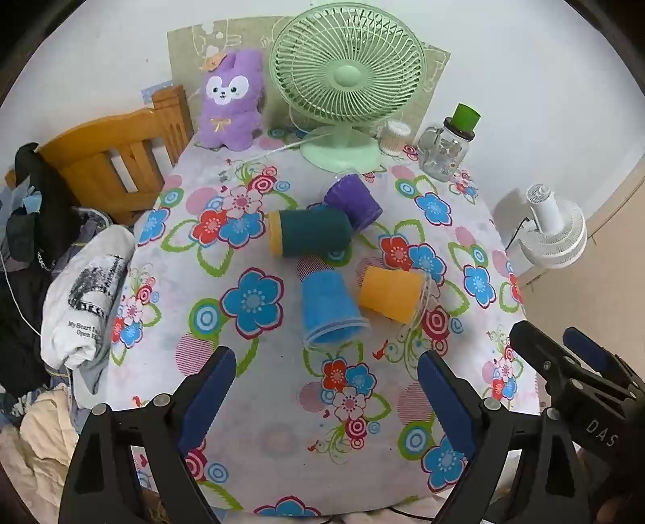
Input: Suppose the image is rotated 180 degrees. Which of the purple plush rabbit at <229, 119> or the blue cup at <332, 319> would end up nearer the bottom edge? Answer in JSON.
Output: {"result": "the purple plush rabbit"}
Input: Which way in the image should the purple plush rabbit at <229, 119> be dragged so it ends up nearer the purple cup at <348, 195>, right or left? Answer in JSON.
Output: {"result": "right"}
Input: Discarding the one that sits lower in the picture, which of the purple cup at <348, 195> or the blue cup at <332, 319> is kept? Answer in JSON.
Output: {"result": "the purple cup"}
Input: To push the purple plush rabbit at <229, 119> away from the blue cup at <332, 319>, should I put my hand on the left or right side of the purple plush rabbit at <229, 119>, as seen from the camera? Answer in JSON.
Output: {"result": "right"}
